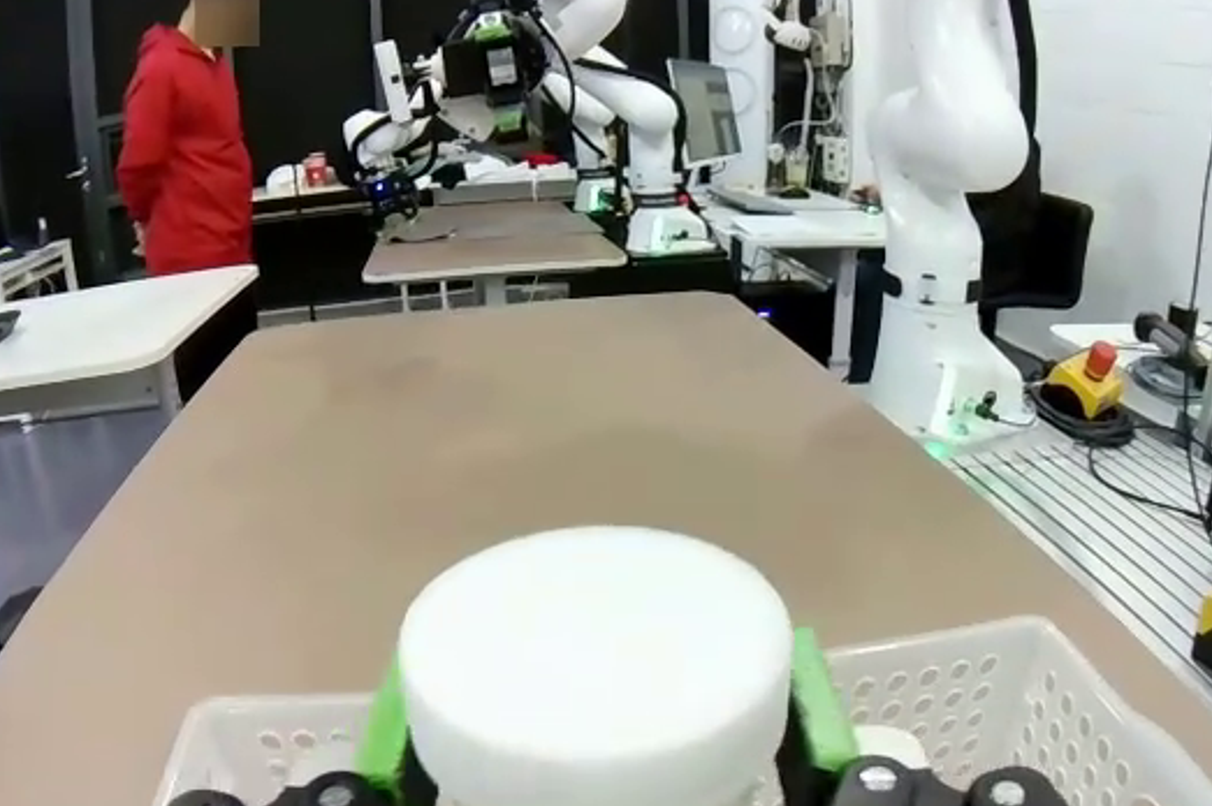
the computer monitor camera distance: 282.7 centimetres
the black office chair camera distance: 250.0 centimetres
